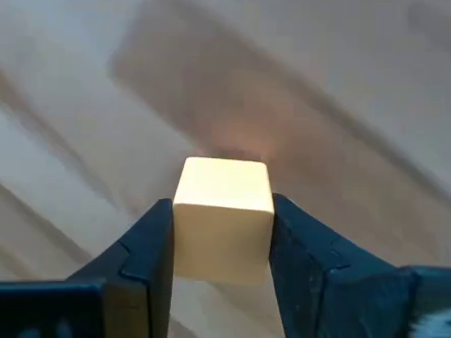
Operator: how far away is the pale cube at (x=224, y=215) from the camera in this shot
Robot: It's roughly 9.2 cm from the lens.
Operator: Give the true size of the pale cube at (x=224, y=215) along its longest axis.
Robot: I'd say 4.0 cm.
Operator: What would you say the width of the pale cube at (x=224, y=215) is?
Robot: It's about 2.8 cm across.
